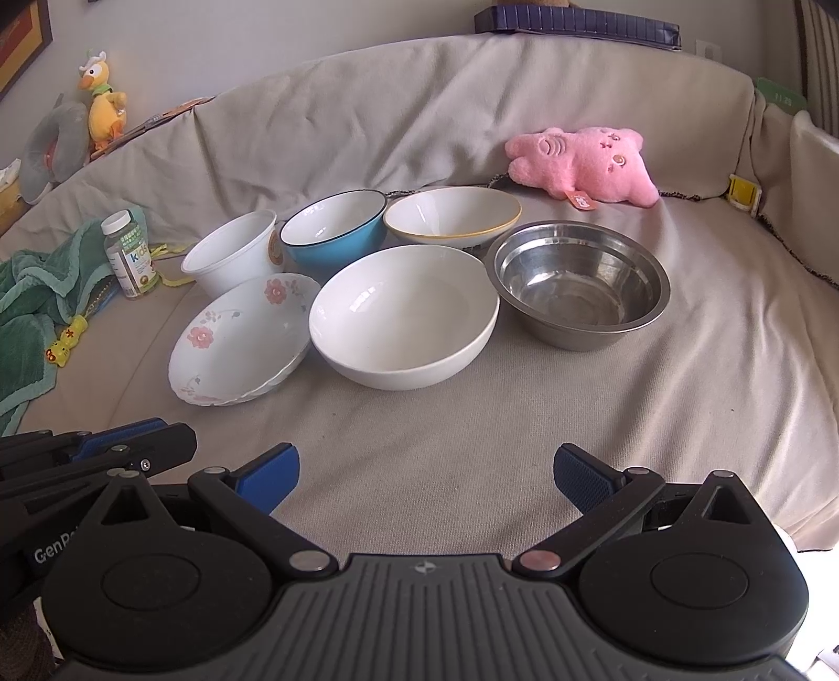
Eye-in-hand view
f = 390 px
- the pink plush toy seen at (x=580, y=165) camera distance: 0.511 metres
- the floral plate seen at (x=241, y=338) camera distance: 0.412 metres
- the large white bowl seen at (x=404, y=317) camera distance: 0.387 metres
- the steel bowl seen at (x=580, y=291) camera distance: 0.380 metres
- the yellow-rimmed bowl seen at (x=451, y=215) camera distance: 0.466 metres
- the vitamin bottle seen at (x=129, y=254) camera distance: 0.527 metres
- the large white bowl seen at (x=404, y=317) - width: 0.154 metres
